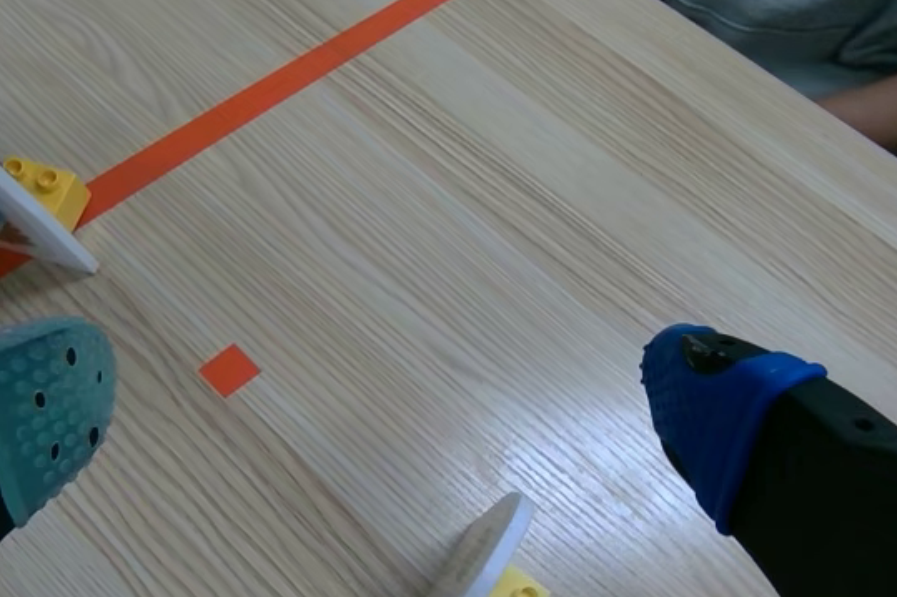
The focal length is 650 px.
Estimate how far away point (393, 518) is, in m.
0.27
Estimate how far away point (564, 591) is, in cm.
27.0
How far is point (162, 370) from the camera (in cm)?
28.6
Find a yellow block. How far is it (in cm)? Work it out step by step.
Position in the image: (57, 188)
Opposite edges: (22, 159), (82, 212)
Size in the image = sqrt((82 - 22)^2 + (212 - 159)^2) = 80 px
Real size: about 3.6 cm
Distance from the camera = focal length * real size / size in the image = 650 * 3.6 / 80 = 29.2 cm
